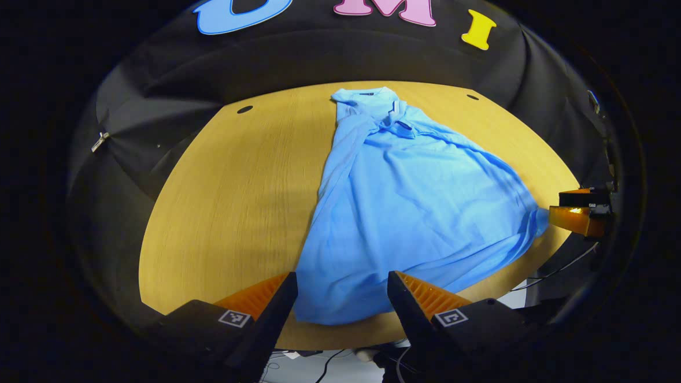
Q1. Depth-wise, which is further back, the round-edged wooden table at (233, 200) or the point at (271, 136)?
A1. the point at (271, 136)

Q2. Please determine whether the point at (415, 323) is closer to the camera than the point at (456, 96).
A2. yes

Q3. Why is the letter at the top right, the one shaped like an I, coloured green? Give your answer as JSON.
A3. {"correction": "The letter I is not green", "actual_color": "yellow"}

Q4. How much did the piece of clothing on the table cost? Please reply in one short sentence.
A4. The photo doesn't show what the clothing cost.

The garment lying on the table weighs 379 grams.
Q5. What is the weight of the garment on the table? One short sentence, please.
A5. The garment weighs 379 grams.

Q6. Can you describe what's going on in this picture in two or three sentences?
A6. A light blue garment is spread out on a wooden table, seen through a wide, rounded view. Black and orange gripper parts reach in from the bottom and right edges. Behind the table is a dark covering with colourful letters on it.

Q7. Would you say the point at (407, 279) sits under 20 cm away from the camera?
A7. yes

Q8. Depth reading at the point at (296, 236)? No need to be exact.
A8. 19 cm

